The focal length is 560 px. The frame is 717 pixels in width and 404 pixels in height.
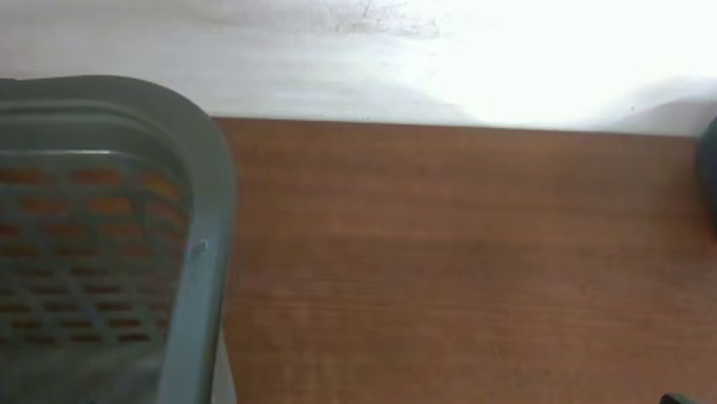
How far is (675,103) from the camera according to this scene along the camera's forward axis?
58.3cm

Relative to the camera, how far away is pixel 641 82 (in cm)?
56.2

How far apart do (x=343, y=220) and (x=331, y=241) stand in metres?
0.026

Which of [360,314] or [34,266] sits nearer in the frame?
[34,266]

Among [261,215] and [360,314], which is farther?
[261,215]

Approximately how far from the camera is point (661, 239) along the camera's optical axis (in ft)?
1.780

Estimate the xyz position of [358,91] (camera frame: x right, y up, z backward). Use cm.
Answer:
(0.1, 11.7, -59.8)

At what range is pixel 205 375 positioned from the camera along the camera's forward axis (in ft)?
0.602

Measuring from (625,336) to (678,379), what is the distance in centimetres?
5.5

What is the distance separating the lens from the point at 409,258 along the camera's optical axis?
53.0cm

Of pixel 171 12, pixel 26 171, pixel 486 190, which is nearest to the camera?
pixel 26 171

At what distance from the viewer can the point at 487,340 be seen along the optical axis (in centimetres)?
48.3

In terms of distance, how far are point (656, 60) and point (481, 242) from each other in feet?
0.821

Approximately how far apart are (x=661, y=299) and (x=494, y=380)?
0.186m

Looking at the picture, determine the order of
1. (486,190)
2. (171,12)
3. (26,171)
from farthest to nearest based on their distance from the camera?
(486,190) > (171,12) > (26,171)

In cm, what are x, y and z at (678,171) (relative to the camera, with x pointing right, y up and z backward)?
(35.2, 3.4, -59.2)

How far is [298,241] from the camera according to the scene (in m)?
0.542

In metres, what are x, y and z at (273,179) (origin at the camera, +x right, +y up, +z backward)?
(-0.088, 0.022, -0.585)

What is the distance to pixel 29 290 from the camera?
373mm

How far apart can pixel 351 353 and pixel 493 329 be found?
0.422 ft

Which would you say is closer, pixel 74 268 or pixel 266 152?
pixel 74 268

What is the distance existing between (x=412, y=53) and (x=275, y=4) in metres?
0.139

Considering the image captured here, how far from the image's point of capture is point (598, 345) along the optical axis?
0.479m
